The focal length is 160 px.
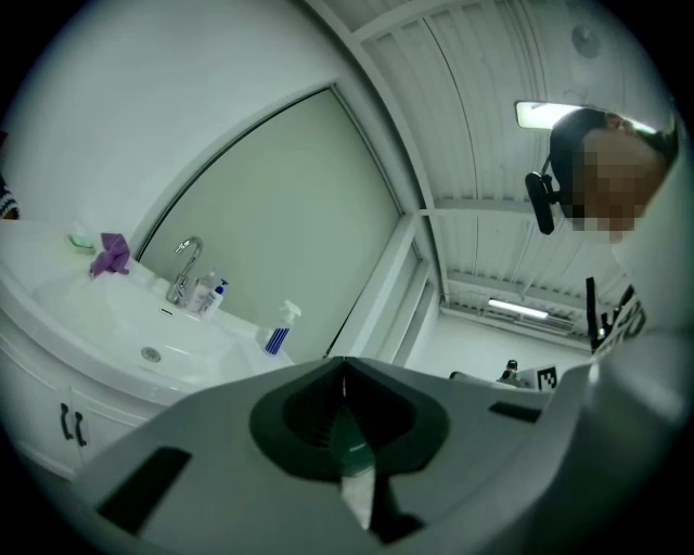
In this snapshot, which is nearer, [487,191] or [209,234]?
[209,234]

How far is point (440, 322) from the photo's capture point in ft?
11.95

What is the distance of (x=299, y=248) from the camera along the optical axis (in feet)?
3.42

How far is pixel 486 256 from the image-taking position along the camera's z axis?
2.05 metres

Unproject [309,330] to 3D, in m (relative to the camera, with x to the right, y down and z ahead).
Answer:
(-0.270, 0.410, 1.233)

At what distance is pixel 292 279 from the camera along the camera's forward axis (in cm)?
104.6

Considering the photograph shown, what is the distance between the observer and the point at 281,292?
100.7 centimetres

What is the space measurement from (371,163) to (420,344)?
10.260 feet

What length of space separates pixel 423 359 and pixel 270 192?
4.20 m

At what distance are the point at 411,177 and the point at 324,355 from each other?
2035mm

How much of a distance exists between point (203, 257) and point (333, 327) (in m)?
1.11

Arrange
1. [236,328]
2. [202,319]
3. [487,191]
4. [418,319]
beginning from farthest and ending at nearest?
[418,319], [487,191], [236,328], [202,319]

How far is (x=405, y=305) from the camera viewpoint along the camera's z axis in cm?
229.0

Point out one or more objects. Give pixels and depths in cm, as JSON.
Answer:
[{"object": "spray bottle", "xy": [279, 326], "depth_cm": 65.1}]

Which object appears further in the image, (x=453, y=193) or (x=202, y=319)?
(x=453, y=193)

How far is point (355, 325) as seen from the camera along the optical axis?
1.47 m

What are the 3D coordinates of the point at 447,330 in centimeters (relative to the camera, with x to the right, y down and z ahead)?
(249.0, 126.9, 348.3)

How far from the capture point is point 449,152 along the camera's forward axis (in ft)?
3.91
